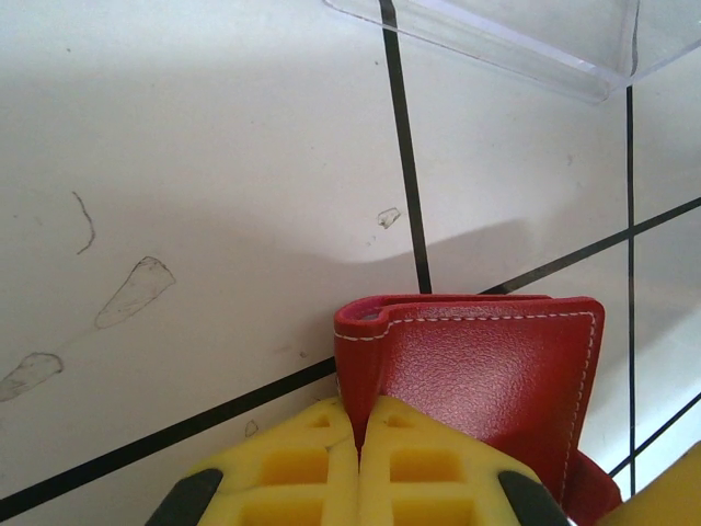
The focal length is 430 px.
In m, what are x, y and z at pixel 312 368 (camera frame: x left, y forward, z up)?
(0.008, 0.099, -0.023)

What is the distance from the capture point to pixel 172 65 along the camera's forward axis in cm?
7.6

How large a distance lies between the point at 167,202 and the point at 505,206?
0.297 ft

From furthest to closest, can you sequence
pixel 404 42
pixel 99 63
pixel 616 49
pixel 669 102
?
pixel 669 102, pixel 616 49, pixel 404 42, pixel 99 63

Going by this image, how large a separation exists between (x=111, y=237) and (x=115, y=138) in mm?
17

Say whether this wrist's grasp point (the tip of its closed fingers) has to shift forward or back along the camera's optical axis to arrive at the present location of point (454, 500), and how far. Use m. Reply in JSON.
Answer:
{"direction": "back", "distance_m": 0.037}

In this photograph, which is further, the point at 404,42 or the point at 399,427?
the point at 404,42

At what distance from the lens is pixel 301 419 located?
81mm

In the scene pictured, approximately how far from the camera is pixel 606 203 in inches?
5.91

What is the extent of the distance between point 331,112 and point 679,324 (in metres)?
0.192

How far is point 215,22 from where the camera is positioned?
7.9 centimetres

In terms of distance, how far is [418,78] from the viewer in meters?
0.103

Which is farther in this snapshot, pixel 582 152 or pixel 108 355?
pixel 582 152

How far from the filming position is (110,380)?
7.8 cm

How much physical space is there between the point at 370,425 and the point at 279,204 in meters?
0.047

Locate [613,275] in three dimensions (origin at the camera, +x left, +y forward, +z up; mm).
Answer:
(-98, 159, -4)

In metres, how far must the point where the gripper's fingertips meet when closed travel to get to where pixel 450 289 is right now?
0.045

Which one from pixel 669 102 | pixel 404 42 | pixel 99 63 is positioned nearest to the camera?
pixel 99 63

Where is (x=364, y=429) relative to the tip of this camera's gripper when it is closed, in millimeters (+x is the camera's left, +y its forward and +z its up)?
(-1, -16, 5)

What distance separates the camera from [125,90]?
7.3 centimetres

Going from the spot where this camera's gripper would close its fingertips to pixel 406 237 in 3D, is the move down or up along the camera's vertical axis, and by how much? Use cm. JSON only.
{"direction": "up", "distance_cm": 4.1}

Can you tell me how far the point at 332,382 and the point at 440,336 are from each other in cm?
2.8

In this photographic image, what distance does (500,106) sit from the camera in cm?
11.8

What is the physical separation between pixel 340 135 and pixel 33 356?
0.071 m

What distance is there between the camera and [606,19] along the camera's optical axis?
5.29 inches

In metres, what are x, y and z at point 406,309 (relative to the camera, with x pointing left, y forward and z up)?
(-0.012, 0.091, -0.009)

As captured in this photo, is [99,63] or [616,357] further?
[616,357]
